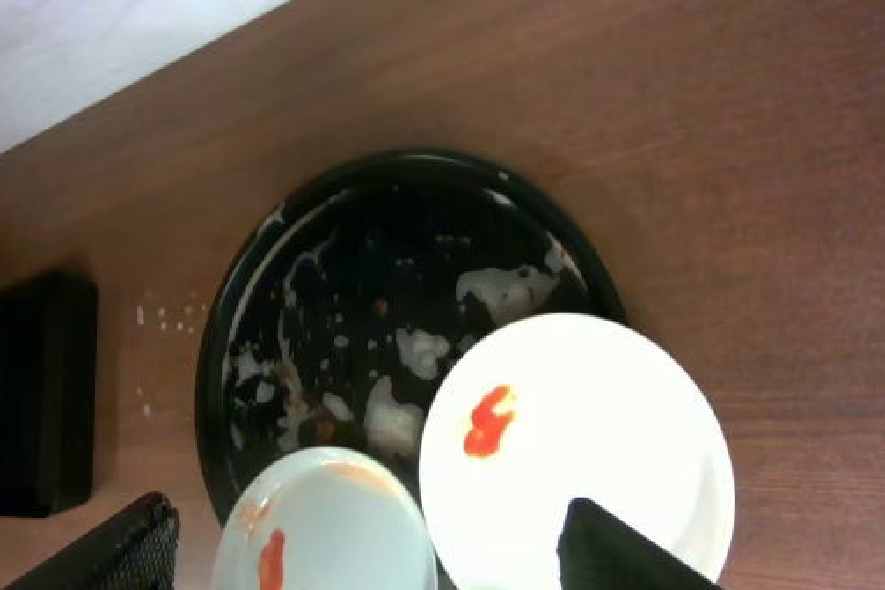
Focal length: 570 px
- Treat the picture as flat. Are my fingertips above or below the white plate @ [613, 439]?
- below
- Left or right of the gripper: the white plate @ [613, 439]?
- right
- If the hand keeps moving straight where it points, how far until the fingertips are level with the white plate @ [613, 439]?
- 0.202 metres
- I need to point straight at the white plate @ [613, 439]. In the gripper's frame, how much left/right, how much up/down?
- right: 0.144 metres / down: 0.133 metres
